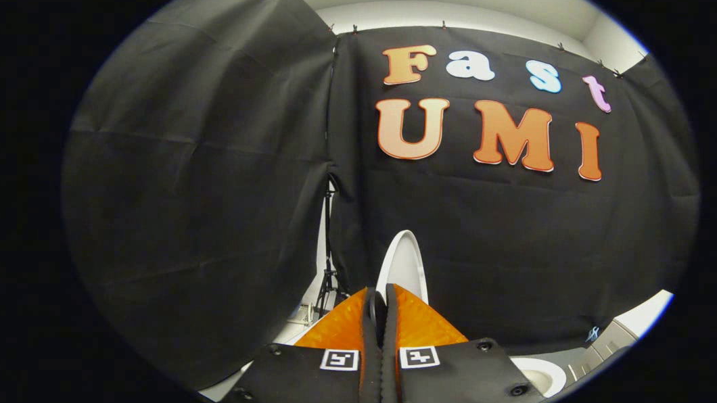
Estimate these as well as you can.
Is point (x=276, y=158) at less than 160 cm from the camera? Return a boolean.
true
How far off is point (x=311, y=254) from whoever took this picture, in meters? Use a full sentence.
Measured from the camera, point (x=311, y=254) is 1.032 m away.
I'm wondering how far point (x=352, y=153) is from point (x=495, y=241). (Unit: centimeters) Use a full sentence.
The real-world distance between point (x=495, y=241) and point (x=352, y=153) is approximately 84.0 cm.
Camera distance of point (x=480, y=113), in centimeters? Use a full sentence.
Along the camera's viewing axis, point (x=480, y=113) is 80.5 cm out.
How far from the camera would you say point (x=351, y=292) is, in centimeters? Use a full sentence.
Looking through the camera, point (x=351, y=292) is about 119.0 cm away.
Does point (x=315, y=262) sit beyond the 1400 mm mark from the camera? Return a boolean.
false
